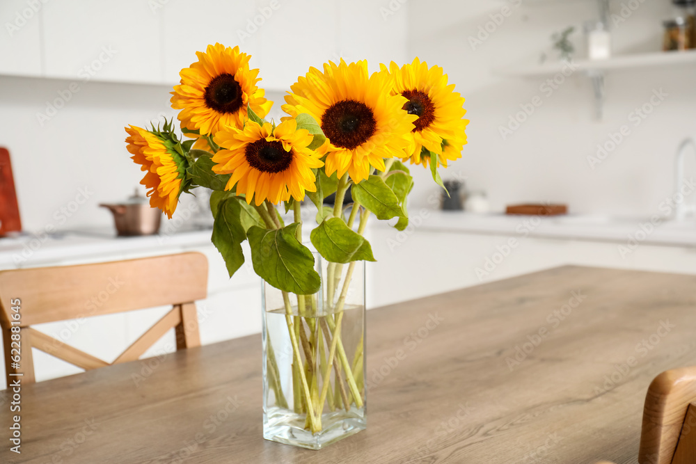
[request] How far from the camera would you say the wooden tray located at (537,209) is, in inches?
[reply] It's 169 in away.
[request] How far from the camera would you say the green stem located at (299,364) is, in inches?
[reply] It's 48 in away.
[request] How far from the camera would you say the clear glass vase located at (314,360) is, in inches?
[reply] It's 48 in away.
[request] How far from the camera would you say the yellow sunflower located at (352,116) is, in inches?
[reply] It's 45 in away.
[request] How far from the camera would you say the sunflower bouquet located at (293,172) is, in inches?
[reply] It's 43 in away.
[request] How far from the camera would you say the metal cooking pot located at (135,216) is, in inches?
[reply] It's 134 in away.
